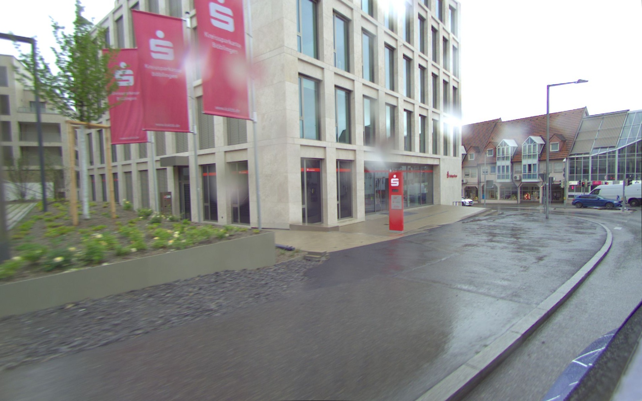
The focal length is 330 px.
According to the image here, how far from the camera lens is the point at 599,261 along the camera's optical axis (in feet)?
23.9

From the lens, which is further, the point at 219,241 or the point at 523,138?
the point at 523,138

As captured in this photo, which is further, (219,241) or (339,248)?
(339,248)

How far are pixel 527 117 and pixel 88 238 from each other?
6394 centimetres

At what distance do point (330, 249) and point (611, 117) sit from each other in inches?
2129

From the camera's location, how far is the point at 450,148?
31.4 m

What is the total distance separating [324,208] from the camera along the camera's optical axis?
16.9 m

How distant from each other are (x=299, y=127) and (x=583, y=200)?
36.4 m

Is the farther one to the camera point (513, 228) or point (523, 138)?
point (523, 138)

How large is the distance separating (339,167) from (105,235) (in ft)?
43.7

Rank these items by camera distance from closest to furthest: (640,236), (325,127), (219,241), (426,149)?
1. (219,241)
2. (640,236)
3. (325,127)
4. (426,149)

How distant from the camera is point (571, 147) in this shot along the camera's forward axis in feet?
150

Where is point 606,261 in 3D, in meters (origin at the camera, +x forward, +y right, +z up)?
(7.44, 6.50, -1.40)

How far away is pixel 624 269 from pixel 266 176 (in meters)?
12.4

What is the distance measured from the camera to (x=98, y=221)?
7221 mm

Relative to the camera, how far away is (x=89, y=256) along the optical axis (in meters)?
4.34

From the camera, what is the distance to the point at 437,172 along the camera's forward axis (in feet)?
97.1

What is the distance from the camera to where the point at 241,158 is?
16.6m

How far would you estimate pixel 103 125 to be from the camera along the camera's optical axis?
24.7 feet

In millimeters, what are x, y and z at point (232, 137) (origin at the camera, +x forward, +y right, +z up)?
(17227, -4348, 2963)

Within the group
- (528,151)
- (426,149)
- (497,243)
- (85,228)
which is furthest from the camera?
(528,151)

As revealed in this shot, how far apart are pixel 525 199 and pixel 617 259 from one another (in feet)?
173

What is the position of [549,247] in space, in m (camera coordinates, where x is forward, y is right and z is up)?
(8.82, 6.19, -1.29)
